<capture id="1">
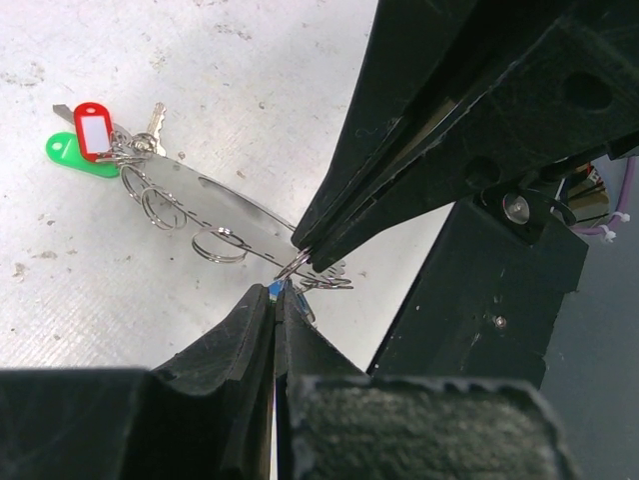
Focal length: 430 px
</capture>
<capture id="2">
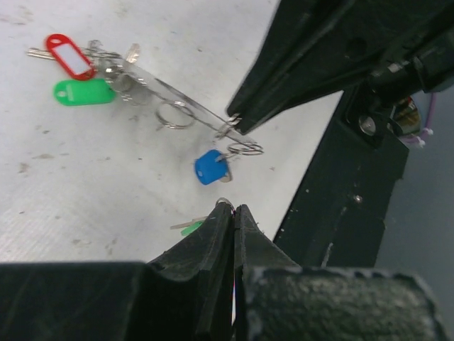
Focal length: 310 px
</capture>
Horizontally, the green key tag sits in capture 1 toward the left.
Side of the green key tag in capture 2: left.
